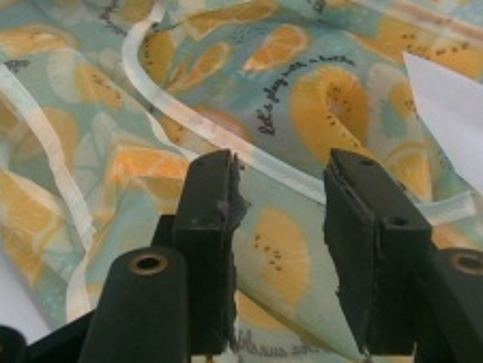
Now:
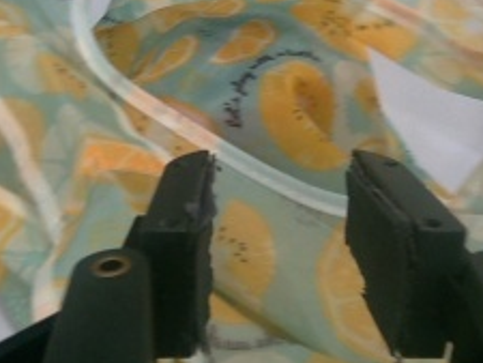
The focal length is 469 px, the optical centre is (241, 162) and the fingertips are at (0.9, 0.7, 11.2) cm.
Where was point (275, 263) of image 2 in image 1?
[310, 271]
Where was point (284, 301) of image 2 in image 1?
[319, 310]
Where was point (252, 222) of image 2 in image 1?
[287, 230]
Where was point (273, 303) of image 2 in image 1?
[308, 312]
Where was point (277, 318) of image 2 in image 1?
[313, 327]
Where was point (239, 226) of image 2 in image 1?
[274, 234]
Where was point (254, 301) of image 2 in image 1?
[289, 310]
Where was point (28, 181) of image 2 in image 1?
[61, 187]
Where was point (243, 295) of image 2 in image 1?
[278, 303]
